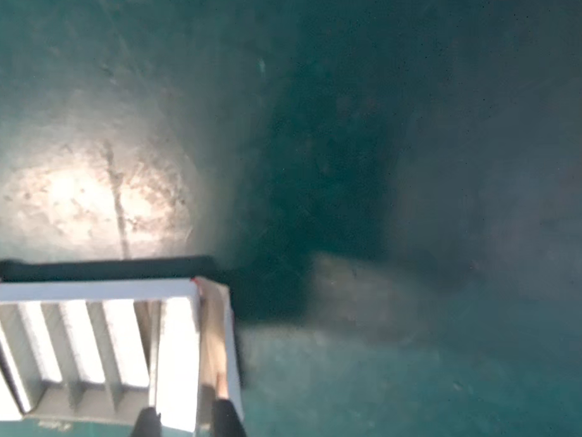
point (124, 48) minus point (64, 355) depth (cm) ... -2.6
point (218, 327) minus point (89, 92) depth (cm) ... 2.3
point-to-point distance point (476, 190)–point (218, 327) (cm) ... 6.0
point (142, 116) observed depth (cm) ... 8.3
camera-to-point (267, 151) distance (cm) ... 8.8
